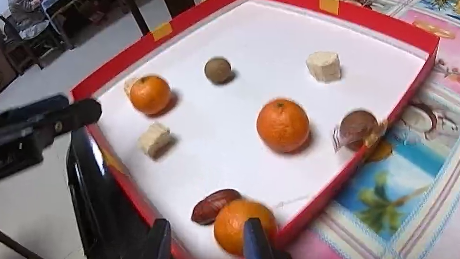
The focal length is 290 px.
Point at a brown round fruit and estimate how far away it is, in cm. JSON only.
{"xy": [217, 69], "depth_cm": 23.5}
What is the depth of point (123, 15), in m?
3.182
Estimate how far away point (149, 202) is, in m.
0.190
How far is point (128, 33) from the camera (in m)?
2.646
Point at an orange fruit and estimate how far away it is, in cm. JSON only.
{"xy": [283, 127], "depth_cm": 16.5}
